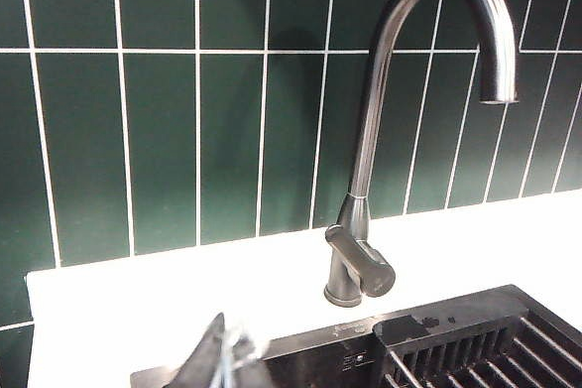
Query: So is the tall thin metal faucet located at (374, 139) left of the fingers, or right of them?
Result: Should be right.
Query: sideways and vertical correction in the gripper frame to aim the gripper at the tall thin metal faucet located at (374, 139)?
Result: Move the gripper 11.6 cm to the right and 14.8 cm down.
